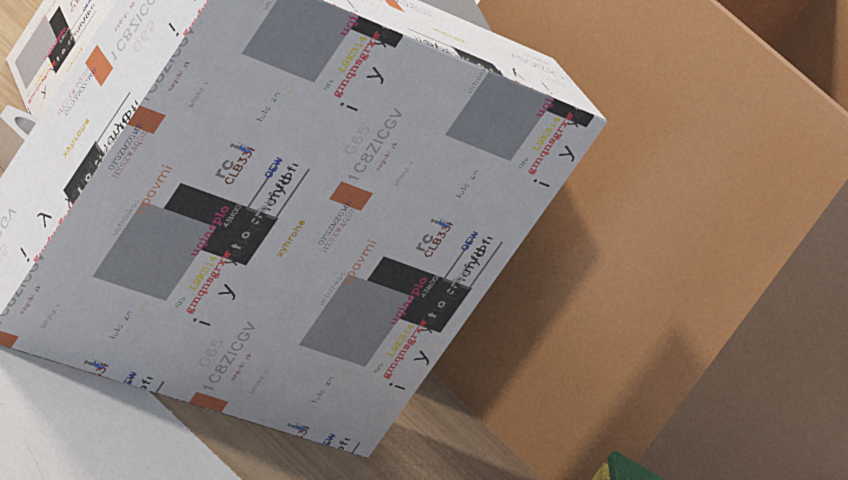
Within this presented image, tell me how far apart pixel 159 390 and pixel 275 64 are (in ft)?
0.509

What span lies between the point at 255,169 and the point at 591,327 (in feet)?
0.882

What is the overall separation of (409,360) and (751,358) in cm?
19.5

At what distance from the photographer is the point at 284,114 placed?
52.37 inches

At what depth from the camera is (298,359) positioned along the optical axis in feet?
4.625

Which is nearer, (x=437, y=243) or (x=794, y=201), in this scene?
(x=437, y=243)

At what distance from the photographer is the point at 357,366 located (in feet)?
4.682

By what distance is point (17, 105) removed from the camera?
1.573m

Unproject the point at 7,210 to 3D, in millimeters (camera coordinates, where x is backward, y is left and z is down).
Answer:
(-1341, 163, -12)

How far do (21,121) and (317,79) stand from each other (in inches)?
9.10

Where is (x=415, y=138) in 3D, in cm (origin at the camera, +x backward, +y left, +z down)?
(-136.8, 0.3, -4.1)

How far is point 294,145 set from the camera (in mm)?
1342

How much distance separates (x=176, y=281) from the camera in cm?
135.5

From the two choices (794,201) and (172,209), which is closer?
(172,209)

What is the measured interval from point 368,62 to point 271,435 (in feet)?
0.586

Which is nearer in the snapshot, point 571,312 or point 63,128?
point 63,128

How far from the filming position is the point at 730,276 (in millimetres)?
1523

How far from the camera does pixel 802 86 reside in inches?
59.42

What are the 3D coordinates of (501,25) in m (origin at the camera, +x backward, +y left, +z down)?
(-1.590, -0.036, -0.100)

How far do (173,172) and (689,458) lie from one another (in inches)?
14.41

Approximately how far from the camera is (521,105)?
4.536 ft
